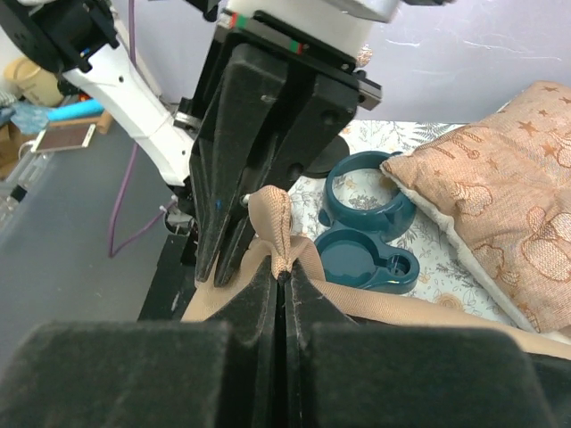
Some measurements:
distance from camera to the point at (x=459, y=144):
20 inches
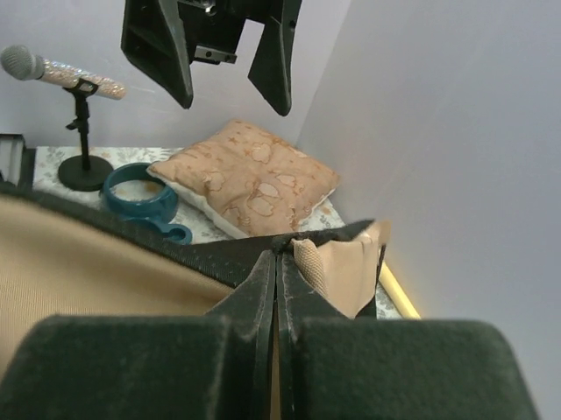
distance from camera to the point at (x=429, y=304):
29 inches
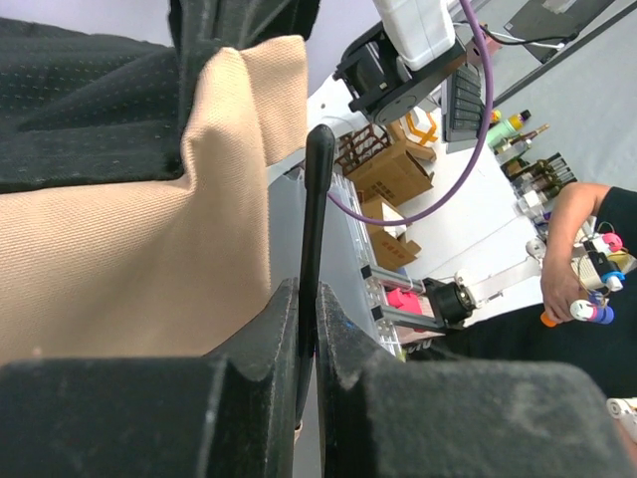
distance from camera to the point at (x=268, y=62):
5 inches
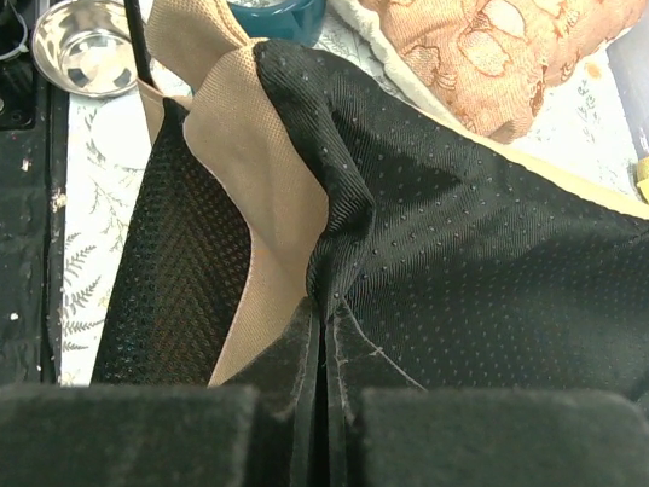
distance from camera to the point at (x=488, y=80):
20 inches
